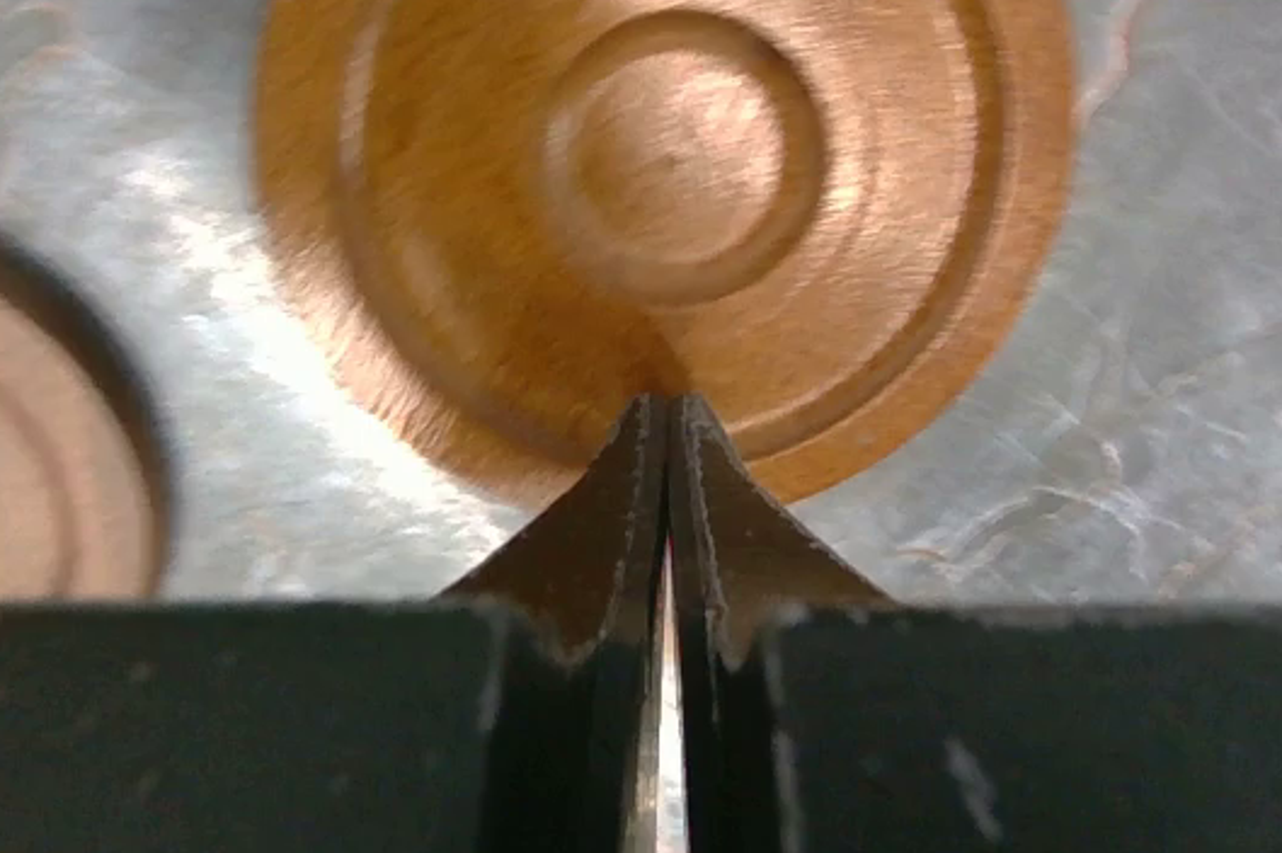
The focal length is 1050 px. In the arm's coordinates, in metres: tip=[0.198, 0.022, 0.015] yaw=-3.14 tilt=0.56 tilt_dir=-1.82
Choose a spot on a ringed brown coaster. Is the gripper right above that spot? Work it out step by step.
Ringed brown coaster: at (665, 73)
Where the gripper would land: (658, 381)
Gap right in the picture: about 0.000 m
Gap up in the picture: about 0.048 m
Picture right, in the arm's axes = (cos(yaw), sin(yaw)) = (cos(-3.14), sin(-3.14)) = (-1.000, -0.002)
Picture up, in the arm's axes = (-sin(yaw), cos(yaw)) = (0.002, -1.000)
Move = gap right * picture right + gap up * picture up = 0.000 * (-1.000, -0.002) + 0.048 * (0.002, -1.000) = (0.000, -0.048) m
New position = tip + move = (0.198, 0.022) + (0.000, -0.048) = (0.198, -0.026) m
Length of the move = sqrt(0.000^2 + (-0.048)^2) = 0.048 m
Lined up (within 0.02 m)? 0.048 >= 0.02, so no
